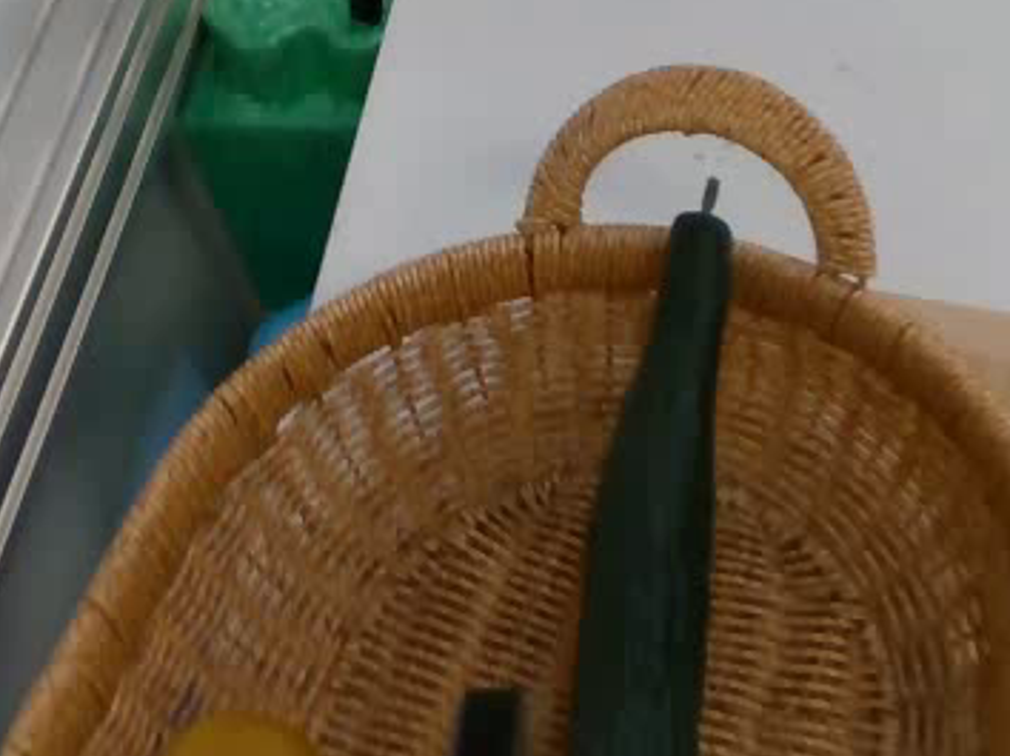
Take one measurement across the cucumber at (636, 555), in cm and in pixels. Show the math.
Actual span ≈ 3.4 cm
Edges: (590, 552), (712, 561)
Span in pixels = sqrt((712 - 590)^2 + (561 - 552)^2) = 122 px
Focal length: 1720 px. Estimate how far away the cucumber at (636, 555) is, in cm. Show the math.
Depth = focal length * actual span / span in pixels = 1720 * 3.4 / 122 = 47.9 cm
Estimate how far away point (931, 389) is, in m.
0.486
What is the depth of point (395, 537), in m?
0.541
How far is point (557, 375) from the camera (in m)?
0.547
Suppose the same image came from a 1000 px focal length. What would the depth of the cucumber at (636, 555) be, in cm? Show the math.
Depth = focal length * actual span / span in pixels = 1000 * 3.4 / 122 = 27.9 cm
